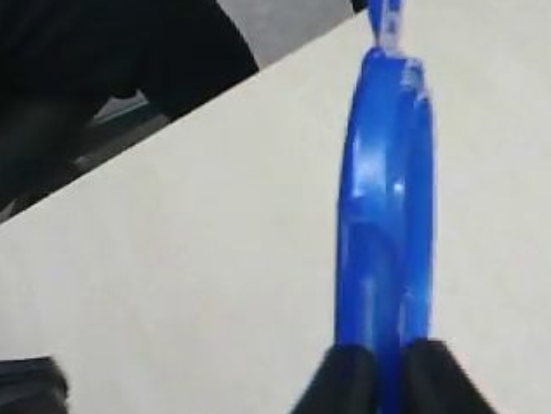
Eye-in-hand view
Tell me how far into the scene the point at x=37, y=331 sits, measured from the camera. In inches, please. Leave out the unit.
23.3

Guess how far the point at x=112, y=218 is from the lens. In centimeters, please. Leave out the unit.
63.5

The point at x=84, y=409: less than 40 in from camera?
Yes

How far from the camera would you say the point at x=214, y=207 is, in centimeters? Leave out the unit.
60.6

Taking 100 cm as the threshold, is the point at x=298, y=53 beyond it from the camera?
No

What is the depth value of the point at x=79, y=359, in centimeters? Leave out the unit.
56.6

